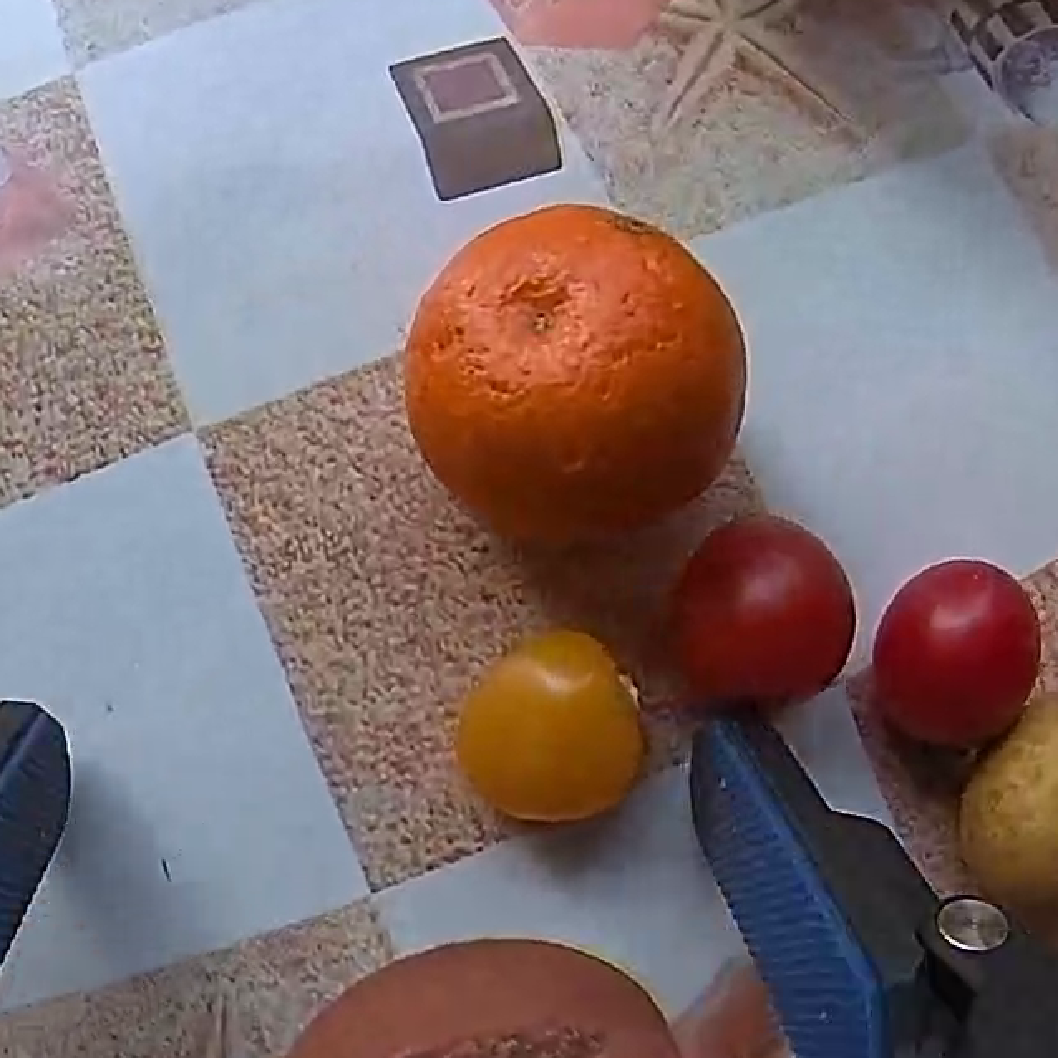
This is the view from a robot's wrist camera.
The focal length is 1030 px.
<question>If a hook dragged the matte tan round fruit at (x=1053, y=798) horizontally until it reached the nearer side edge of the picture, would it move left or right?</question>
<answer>right</answer>
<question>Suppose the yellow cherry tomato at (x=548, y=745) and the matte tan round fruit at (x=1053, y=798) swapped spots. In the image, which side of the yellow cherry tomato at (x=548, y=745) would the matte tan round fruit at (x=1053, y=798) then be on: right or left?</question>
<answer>left</answer>
